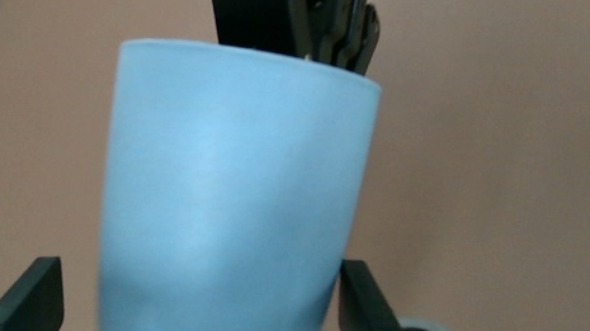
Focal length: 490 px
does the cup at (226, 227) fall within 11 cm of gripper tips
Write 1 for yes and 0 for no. 1
